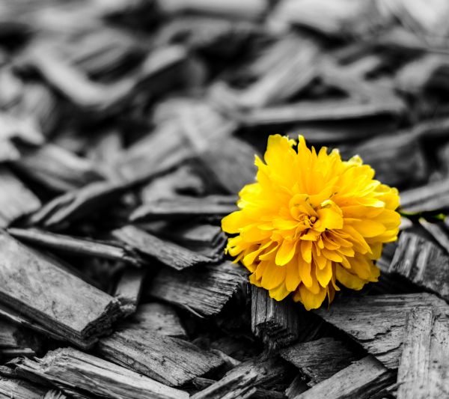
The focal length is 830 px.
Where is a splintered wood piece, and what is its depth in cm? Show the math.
Position in the image: (323, 111)
Endpoints: (241, 117), (404, 105)
Size in pixels = √((404 - 241)² + (117 - 105)²) = 163 px
True size ≈ 5.8 cm
Distance from the camera = focal length · true size / size in pixels = 830 · 5.8 / 163 = 29.5 cm
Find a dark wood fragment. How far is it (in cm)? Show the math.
Position in the image: (76, 245)
Endpoints: (7, 230), (142, 260)
Size in pixels = √((142 - 7)² + (260 - 230)²) = 138 px
True size ≈ 4.1 cm
Distance from the camera = focal length · true size / size in pixels = 830 · 4.1 / 138 = 24.7 cm
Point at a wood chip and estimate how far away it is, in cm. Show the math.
Position in the image: (93, 376)
Endpoints: (16, 361), (188, 396)
Size in pixels = √((188 - 16)² + (396 - 361)²) = 176 px
True size ≈ 4.6 cm
Distance from the camera = focal length · true size / size in pixels = 830 · 4.6 / 176 = 21.7 cm
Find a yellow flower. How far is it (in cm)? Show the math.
Position in the image: (311, 223)
Endpoints: (229, 239), (398, 205)
Size in pixels = √((398 - 229)² + (239 - 205)²) = 172 px
True size ≈ 4.5 cm
Distance from the camera = focal length · true size / size in pixels = 830 · 4.5 / 172 = 21.7 cm
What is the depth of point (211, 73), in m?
0.34
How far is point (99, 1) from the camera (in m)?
0.38
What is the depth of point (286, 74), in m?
0.32
